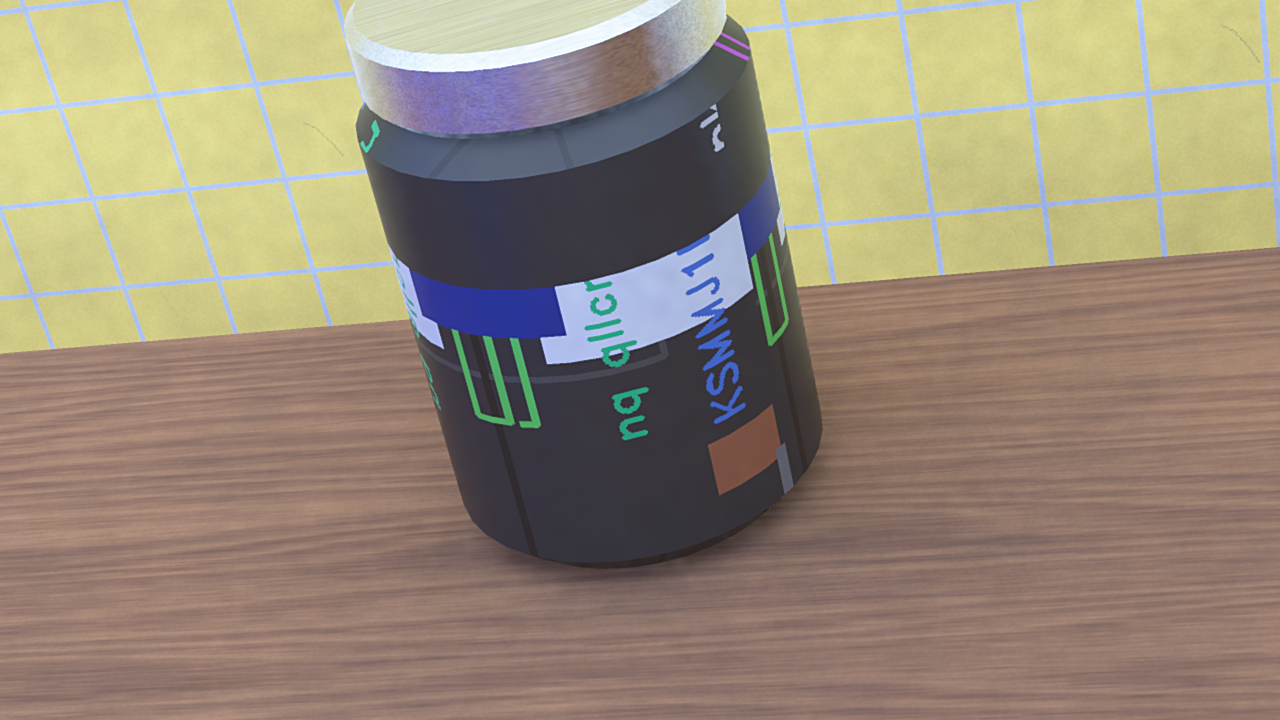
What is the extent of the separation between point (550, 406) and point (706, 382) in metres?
0.027

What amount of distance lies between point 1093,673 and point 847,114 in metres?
0.273

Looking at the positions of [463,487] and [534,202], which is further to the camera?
[463,487]

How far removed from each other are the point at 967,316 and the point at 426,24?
0.140m

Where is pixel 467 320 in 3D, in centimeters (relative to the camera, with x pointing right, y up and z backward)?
(-2.9, 0.7, -40.5)

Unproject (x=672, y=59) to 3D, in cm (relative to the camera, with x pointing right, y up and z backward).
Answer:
(0.5, 4.8, -38.7)

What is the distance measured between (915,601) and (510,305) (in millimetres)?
84

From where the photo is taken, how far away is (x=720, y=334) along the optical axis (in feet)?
1.337

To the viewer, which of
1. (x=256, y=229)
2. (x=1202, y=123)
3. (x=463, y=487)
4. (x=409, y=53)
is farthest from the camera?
(x=256, y=229)

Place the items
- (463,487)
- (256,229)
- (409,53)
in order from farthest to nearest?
(256,229) > (463,487) > (409,53)

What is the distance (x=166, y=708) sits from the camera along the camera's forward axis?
1.388 feet

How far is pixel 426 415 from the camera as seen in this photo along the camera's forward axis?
489 mm

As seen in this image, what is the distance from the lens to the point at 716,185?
39.8 centimetres

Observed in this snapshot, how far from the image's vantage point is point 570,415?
1.338 feet

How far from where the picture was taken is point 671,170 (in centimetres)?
39.0

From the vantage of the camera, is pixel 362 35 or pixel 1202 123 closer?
pixel 362 35

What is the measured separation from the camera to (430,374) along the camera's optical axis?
42.6cm

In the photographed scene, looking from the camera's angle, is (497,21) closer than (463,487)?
Yes

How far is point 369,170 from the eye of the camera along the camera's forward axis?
0.408 metres

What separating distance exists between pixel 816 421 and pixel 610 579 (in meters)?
0.047

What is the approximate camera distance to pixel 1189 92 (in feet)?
2.002

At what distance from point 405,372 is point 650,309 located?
0.390 feet

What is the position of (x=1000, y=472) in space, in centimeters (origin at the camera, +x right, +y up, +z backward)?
(6.4, -2.0, -43.3)
